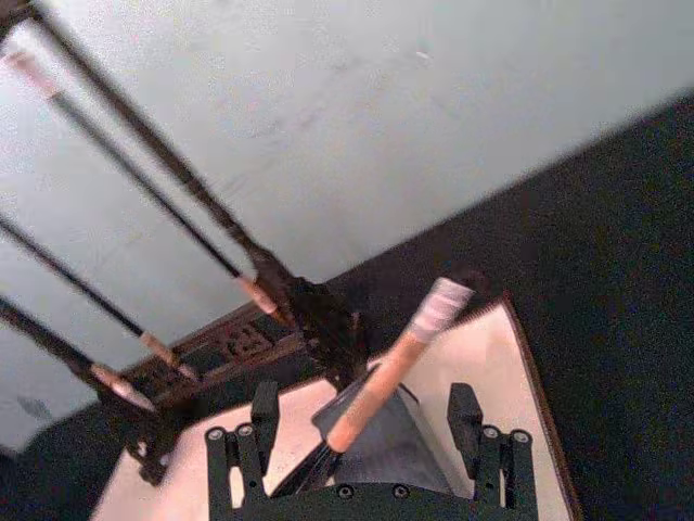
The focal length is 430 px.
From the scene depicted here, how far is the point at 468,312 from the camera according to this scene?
1.116ft

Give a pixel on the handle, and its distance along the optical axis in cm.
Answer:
(382, 375), 21.9 cm

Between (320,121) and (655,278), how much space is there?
30.0cm

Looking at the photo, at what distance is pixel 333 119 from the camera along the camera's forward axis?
40.9cm

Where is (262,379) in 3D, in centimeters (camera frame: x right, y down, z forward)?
(-8.6, 12.5, 44.9)

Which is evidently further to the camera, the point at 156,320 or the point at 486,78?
the point at 156,320

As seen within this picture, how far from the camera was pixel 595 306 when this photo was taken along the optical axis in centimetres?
27.3

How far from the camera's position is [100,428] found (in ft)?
2.109

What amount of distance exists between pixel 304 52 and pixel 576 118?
0.834ft

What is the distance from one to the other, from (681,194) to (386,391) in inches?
9.89

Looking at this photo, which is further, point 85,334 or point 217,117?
point 85,334

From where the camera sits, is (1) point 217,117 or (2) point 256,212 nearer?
(1) point 217,117

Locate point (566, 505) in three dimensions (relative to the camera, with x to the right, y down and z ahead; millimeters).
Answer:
(107, 118, 204)

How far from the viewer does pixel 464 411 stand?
0.145 m

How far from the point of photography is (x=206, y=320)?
0.594m

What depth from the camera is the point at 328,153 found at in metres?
0.430

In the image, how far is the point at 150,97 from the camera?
0.410 m

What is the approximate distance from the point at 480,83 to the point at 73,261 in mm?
530
